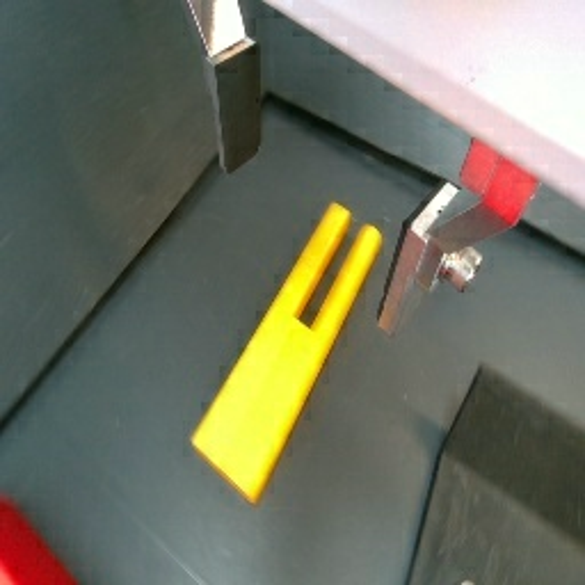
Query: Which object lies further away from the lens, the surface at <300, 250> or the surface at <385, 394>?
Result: the surface at <300, 250>
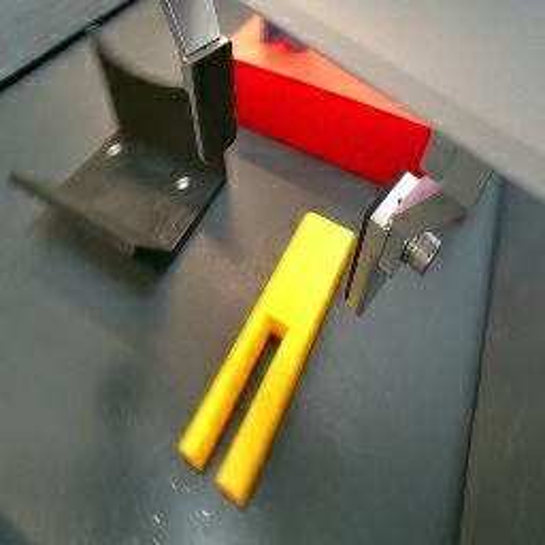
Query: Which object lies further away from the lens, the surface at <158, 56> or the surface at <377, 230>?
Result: the surface at <158, 56>
